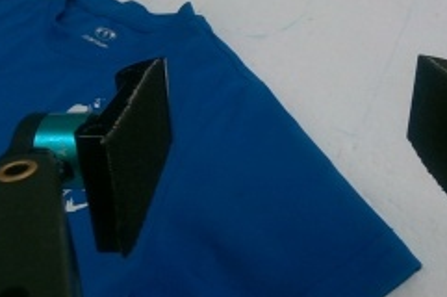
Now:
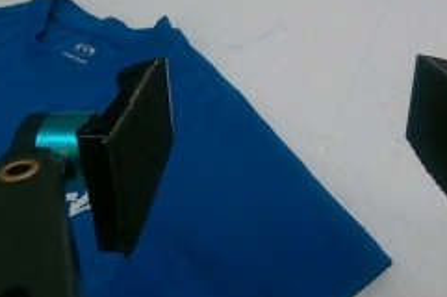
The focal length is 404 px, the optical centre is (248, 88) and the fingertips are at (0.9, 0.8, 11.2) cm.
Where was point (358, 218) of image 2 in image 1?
[386, 219]
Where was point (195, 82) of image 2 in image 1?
[219, 72]
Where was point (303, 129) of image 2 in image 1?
[329, 124]
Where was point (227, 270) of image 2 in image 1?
[251, 266]
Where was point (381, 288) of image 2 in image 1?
[409, 292]
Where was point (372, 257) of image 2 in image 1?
[401, 260]
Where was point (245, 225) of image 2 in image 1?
[270, 222]
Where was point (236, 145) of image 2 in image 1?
[261, 139]
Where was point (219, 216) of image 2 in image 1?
[243, 211]
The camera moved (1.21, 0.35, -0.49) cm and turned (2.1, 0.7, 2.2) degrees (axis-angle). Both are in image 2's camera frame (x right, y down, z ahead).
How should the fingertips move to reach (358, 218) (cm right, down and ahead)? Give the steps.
In image 1: (386, 219)
Lens distortion: small
Corrected for the turn = (386, 219) rotated by (-2.1, -0.7, -2.2) degrees = (387, 230)
Disparity in x = 387 - 358 = 29 px
Pixels from centre = 387 - 248 = 139 px
Depth = (focal length * move right - pixels from centre * move ahead) / disparity = (404 * 1.21 - 139 * (-0.49)) / 29 = (488.84 - (-68.11)) / 29 = 556.95 / 29 = 19.2 cm
Right of the camera = (x - centre x) * depth / focal length = (358 - 248) * 19.2 / 404 = 5.2 cm
Down from the camera = (y - centre y) * depth / focal length = (218 - 88) * 19.2 / 404 = 6.2 cm
From the fingertips = (right, down, depth) - fingertips = (5.2, 6.2, 19.2) - (0.9, 0.8, 11.2) = (4.3, 5.4, 8.0) cm
If I closed now, would that point be between the fingertips? no
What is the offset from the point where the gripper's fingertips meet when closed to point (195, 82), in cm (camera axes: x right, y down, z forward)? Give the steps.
In image 1: (219, 72)
Lens distortion: small
Corrected for the turn = (219, 72) rotated by (-2.1, -0.7, -2.2) degrees = (214, 88)
Disparity in x = 214 - 195 = 19 px
Pixels from centre = 214 - 248 = -34 px
Depth = (focal length * move right - pixels from centre * move ahead) / disparity = (404 * 1.21 - (-34) * (-0.49)) / 19 = (488.84 - 16.66) / 19 = 472.18 / 19 = 24.9 cm
Right of the camera = (x - centre x) * depth / focal length = (195 - 248) * 24.9 / 404 = -3.3 cm
Down from the camera = (y - centre y) * depth / focal length = (82 - 88) * 24.9 / 404 = -0.4 cm
From the fingertips = (right, down, depth) - fingertips = (-3.3, -0.4, 24.9) - (0.9, 0.8, 11.2) = (-4.2, -1.2, 13.7) cm
If I closed now, would that point be between the fingertips? no
